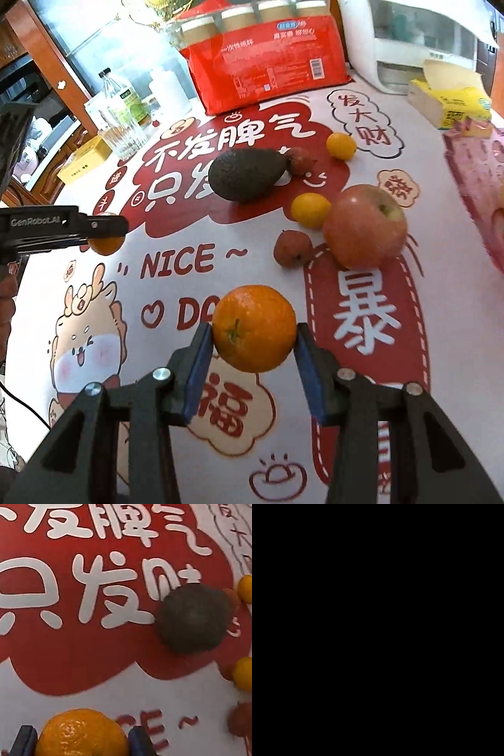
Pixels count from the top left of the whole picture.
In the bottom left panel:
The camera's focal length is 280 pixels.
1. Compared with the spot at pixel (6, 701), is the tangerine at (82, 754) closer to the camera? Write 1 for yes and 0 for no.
1
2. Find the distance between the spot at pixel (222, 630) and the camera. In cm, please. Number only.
21.5
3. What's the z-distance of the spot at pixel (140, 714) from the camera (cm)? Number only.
20.3
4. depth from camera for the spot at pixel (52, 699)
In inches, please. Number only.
7.2
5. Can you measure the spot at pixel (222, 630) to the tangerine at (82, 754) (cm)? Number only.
16.0
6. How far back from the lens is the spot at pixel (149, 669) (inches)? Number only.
8.7
